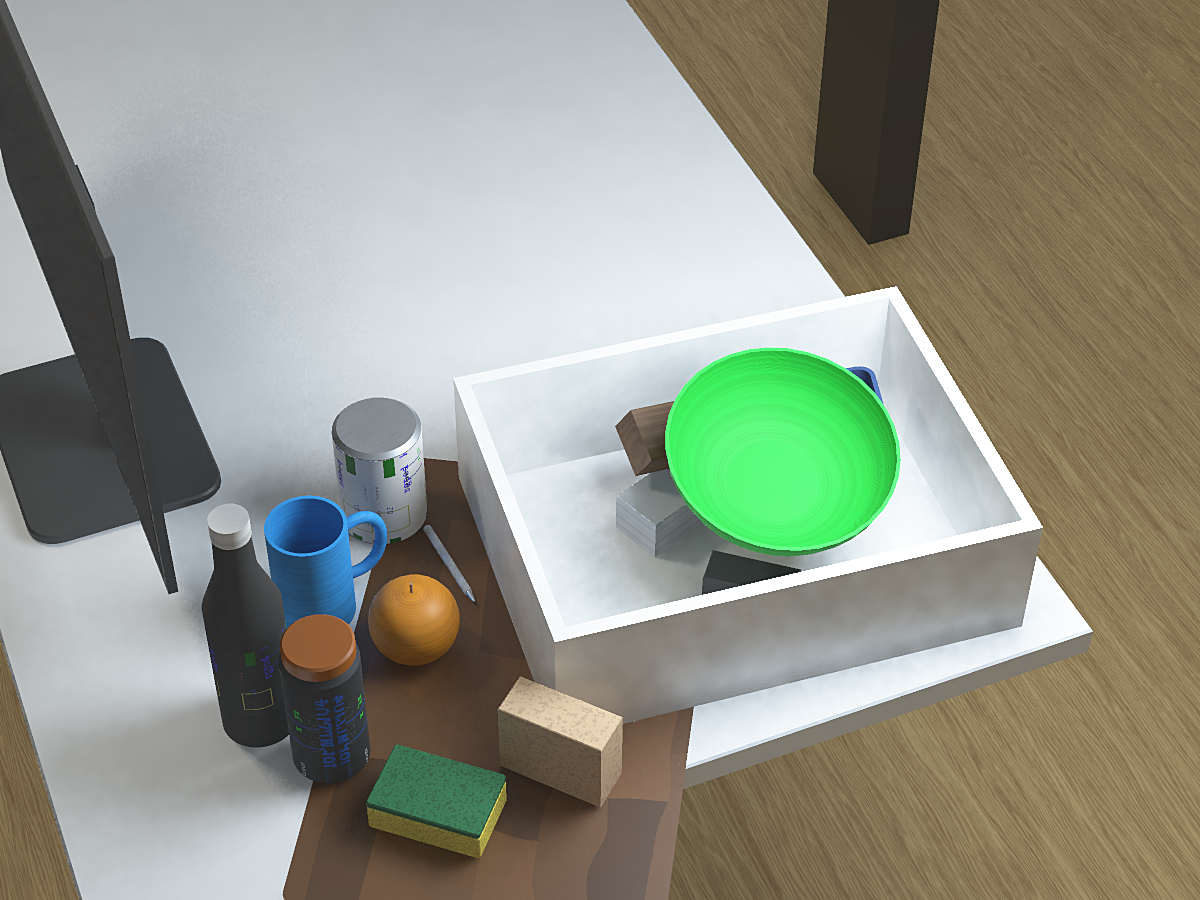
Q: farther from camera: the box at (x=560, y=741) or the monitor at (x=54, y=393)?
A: The monitor.
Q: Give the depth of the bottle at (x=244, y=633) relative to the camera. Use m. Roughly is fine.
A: Approximately 1.7 m.
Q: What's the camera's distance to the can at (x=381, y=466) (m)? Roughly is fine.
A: Approximately 1.9 m.
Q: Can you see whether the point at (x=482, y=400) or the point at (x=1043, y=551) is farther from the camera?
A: The point at (x=1043, y=551).
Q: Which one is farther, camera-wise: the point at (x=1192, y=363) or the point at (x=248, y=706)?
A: The point at (x=1192, y=363).
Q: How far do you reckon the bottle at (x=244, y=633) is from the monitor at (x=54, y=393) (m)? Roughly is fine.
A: Approximately 0.5 m.
